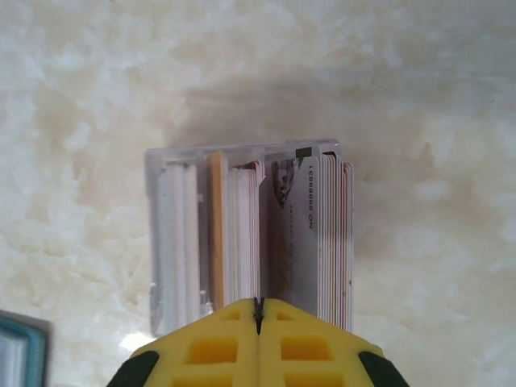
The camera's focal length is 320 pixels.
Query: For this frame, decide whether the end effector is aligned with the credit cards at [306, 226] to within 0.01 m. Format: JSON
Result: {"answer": false}
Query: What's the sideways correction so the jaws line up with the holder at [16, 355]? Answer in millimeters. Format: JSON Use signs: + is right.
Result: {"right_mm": -181}
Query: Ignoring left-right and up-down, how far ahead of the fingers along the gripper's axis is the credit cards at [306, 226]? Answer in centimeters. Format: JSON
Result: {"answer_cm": 3.9}
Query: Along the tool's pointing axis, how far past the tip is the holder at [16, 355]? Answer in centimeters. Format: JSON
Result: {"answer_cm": 9.2}
